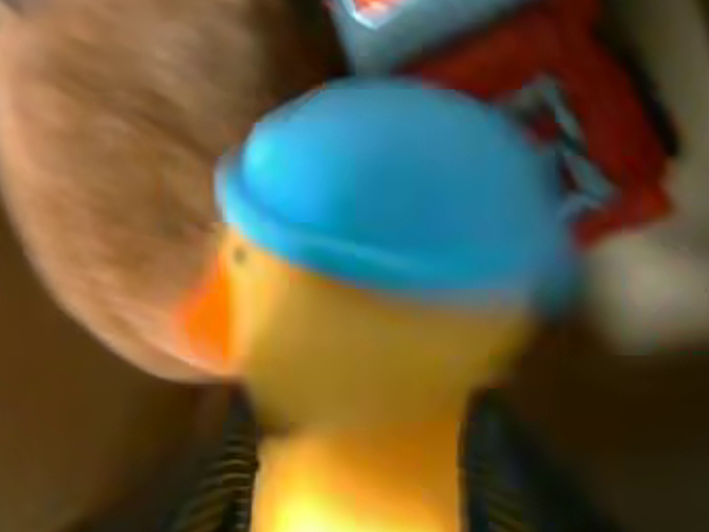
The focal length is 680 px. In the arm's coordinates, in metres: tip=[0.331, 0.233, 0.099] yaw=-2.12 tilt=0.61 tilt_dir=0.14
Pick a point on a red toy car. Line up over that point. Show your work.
Red toy car: at (535, 52)
Where the gripper would land: (348, 442)
Gap right in the image ≈ 0.020 m
Gap up in the image ≈ 0.063 m
Image right, in the arm's axes = (cos(yaw), sin(yaw)) = (cos(-2.12), sin(-2.12)) = (-0.522, -0.853)
Image up, in the arm's axes = (-sin(yaw), cos(yaw)) = (0.853, -0.522)
Move = gap right × image right + gap up × image up = 0.020 × (-0.522, -0.853) + 0.063 × (0.853, -0.522) = (0.043, -0.050) m
Goal = tip + move = (0.331, 0.233) + (0.043, -0.050) = (0.374, 0.183) m
Distance to move = √(0.043² + (-0.050)²) = 0.066 m
Lined up before the move (within 0.02 m)? 0.066 ≥ 0.02, so no
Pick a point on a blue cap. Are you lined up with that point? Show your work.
Blue cap: at (387, 273)
Where the gripper would land: (348, 442)
Gap right in the image ≈ 0.007 m
Gap up in the image ≈ 0.025 m
Image right, in the arm's axes = (cos(yaw), sin(yaw)) = (cos(-2.12), sin(-2.12)) = (-0.522, -0.853)
Image up, in the arm's axes = (-sin(yaw), cos(yaw)) = (0.853, -0.522)
Move = gap right × image right + gap up × image up = 0.007 × (-0.522, -0.853) + 0.025 × (0.853, -0.522) = (0.018, -0.019) m
Goal = tip + move = (0.331, 0.233) + (0.018, -0.019) = (0.349, 0.214) m
Distance to move = √(0.018² + (-0.019)²) = 0.026 m
Lined up (within 0.02 m)? 0.026 ≥ 0.02, so no
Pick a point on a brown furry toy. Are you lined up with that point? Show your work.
Brown furry toy: at (98, 158)
Where the gripper would land: (348, 442)
Gap right in the image ≈ -0.053 m
Gap up in the image ≈ 0.043 m
Image right, in the arm's axes = (cos(yaw), sin(yaw)) = (cos(-2.12), sin(-2.12)) = (-0.522, -0.853)
Image up, in the arm's axes = (-sin(yaw), cos(yaw)) = (0.853, -0.522)
Move = gap right × image right + gap up × image up = -0.053 × (-0.522, -0.853) + 0.043 × (0.853, -0.522) = (0.064, 0.023) m
Goal = tip + move = (0.331, 0.233) + (0.064, 0.023) = (0.395, 0.256) m
Distance to move = √(0.064² + 0.023²) = 0.068 m
Lined up (within 0.02 m)? 0.068 ≥ 0.02, so no
